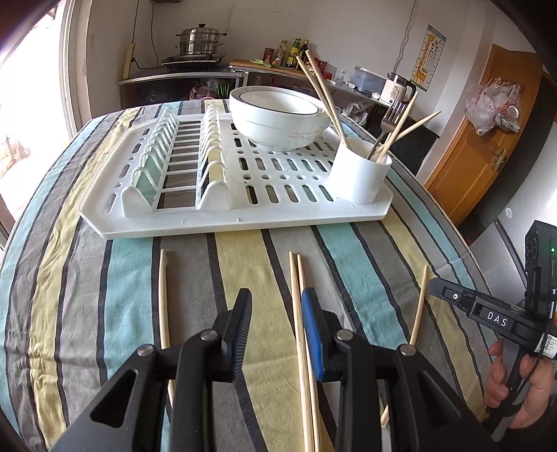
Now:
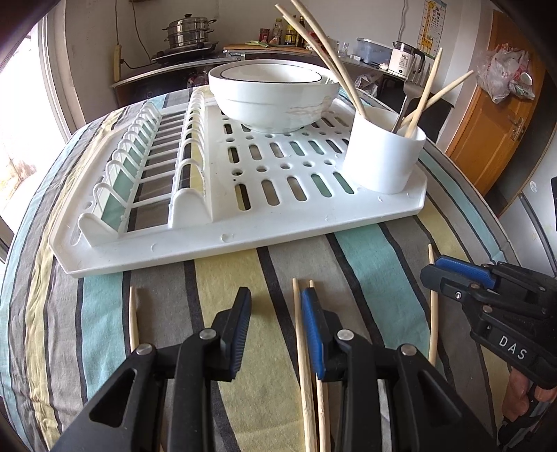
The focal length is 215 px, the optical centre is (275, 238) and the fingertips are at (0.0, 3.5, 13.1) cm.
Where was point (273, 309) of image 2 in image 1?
[273, 272]
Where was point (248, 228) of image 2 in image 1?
[256, 216]
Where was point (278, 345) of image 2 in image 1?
[276, 296]
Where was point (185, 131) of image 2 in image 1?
[204, 139]
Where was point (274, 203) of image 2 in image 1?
[275, 201]
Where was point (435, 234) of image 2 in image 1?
[395, 236]
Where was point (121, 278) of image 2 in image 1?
[151, 243]
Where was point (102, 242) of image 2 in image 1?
[136, 214]
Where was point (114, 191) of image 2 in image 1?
[149, 176]
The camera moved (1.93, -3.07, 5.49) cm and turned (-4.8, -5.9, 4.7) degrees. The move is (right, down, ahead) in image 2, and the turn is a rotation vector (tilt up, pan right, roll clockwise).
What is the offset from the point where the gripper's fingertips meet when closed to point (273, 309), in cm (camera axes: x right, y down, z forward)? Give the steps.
In image 1: (273, 272)
Lens distortion: small
Without the rotation = (273, 272) rotated by (4.8, 5.9, -4.7) degrees = (297, 253)
Disparity in y = 253 − 309 = -56 px
Pixels from centre = 253 − 238 = 15 px
Depth = (focal length × move down − pixels from centre × move ahead) / disparity = (215 × (-3.07) − 15 × 5.49) / (-56) = (-660.05 − 82.35) / (-56) = -742.4 / (-56) = 13.3 cm
Right of the camera = (x − centre x) × depth / focal length = (273 − 275) × 13.3 / 215 = -0.1 cm
Down from the camera = (y − centre y) × depth / focal length = (309 − 238) × 13.3 / 215 = 4.4 cm
Offset = (right, down, depth) − fingertips = (-0.1, 4.4, 13.3) − (0.0, 3.5, 13.1) = (-0.1, 0.9, 0.2) cm
Is that point where the fingertips would close? maybe
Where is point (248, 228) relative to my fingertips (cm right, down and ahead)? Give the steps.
In image 1: (256, 216)
Lens distortion: small
Without the rotation = (256, 216) rotated by (4.8, 5.9, -4.7) degrees = (276, 198)
Disparity in y = 198 − 228 = -30 px
Pixels from centre = 198 − 238 = -40 px
Depth = (focal length × move down − pixels from centre × move ahead) / disparity = (215 × (-3.07) − (-40) × 5.49) / (-30) = (-660.05 − (-219.6)) / (-30) = -440.45 / (-30) = 14.7 cm
Right of the camera = (x − centre x) × depth / focal length = (248 − 275) × 14.7 / 215 = -1.8 cm
Down from the camera = (y − centre y) × depth / focal length = (228 − 238) × 14.7 / 215 = -0.7 cm
Offset = (right, down, depth) − fingertips = (-1.8, -0.7, 14.7) − (0.0, 3.5, 13.1) = (-1.8, -4.2, 1.6) cm
Is that point where the fingertips would close? no
